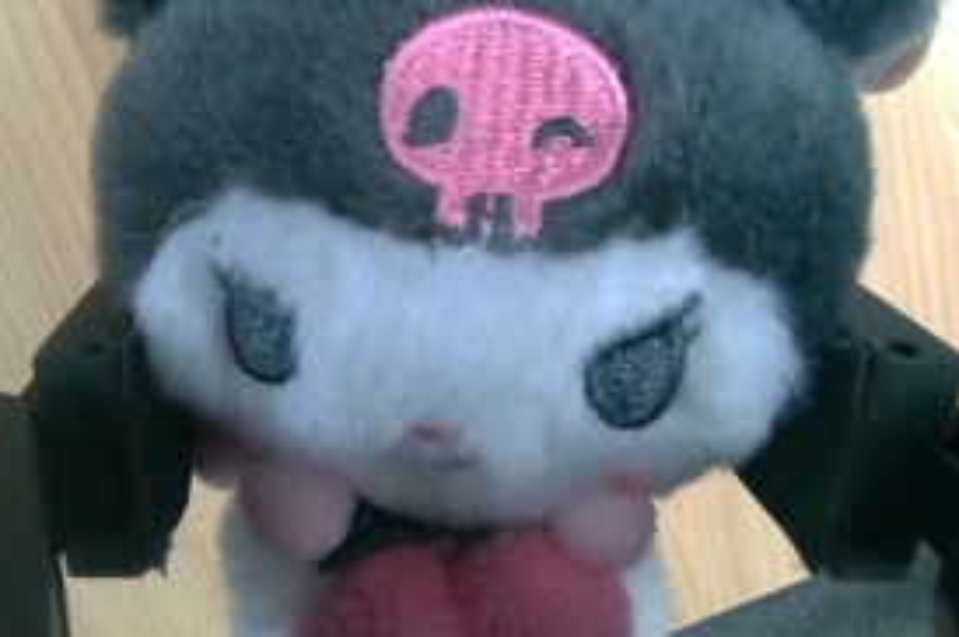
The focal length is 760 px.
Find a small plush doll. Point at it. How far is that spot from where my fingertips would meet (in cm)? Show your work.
Where the fingertips would meet: pixel (447, 267), depth ≈ 11.2 cm
Small plush doll: pixel (484, 187), depth ≈ 5.9 cm
Ahead = object depth − fingertip depth = 5.9 − 11.2 = -5.3 cm
Right of the fingertips ≈ -0.1 cm
Down from the fingertips ≈ -0.9 cm
Straight-line distance = √(ahead² + right² + down²) = √((-5.3)² + (-0.1)² + (-0.9)²) = 5.4 cm
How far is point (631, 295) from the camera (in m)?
0.062
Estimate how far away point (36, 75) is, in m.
0.269
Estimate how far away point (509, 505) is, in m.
0.070
